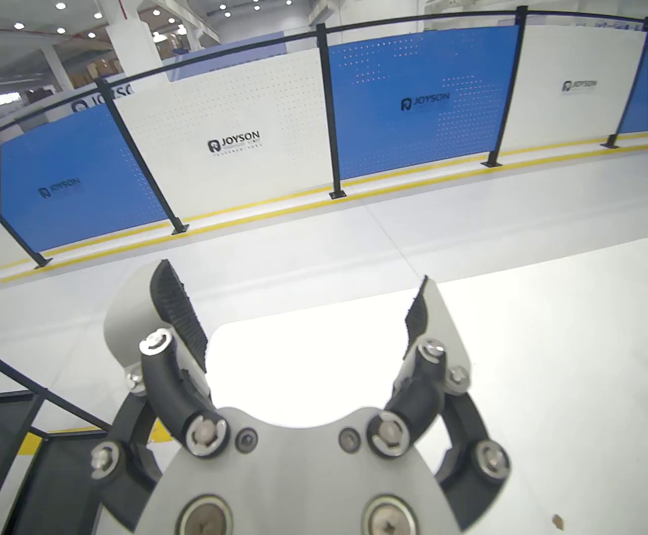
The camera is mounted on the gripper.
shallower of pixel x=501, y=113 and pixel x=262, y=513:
Pixel x=262, y=513.
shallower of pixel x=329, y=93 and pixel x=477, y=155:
Pixel x=329, y=93.
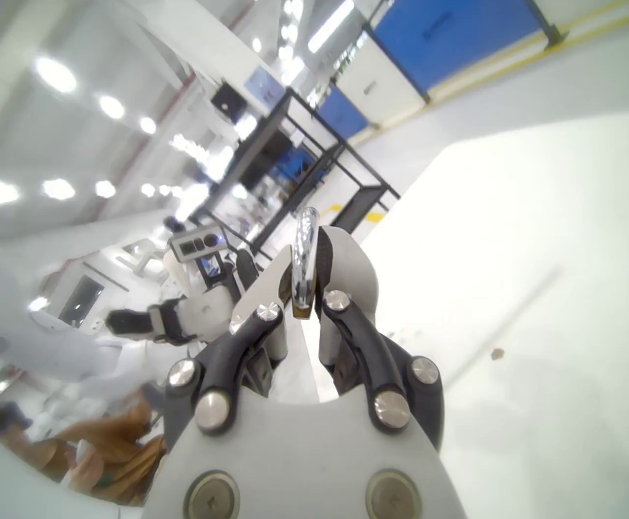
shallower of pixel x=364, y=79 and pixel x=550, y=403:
Pixel x=550, y=403.
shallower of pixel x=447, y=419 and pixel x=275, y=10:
Pixel x=447, y=419.
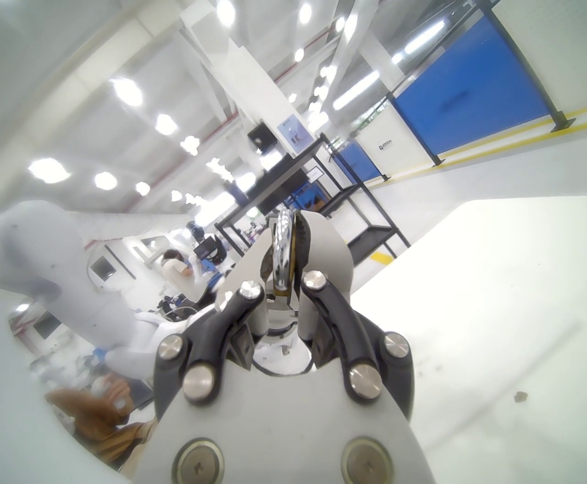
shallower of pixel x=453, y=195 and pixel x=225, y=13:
Pixel x=453, y=195.
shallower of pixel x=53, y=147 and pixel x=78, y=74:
Pixel x=78, y=74.
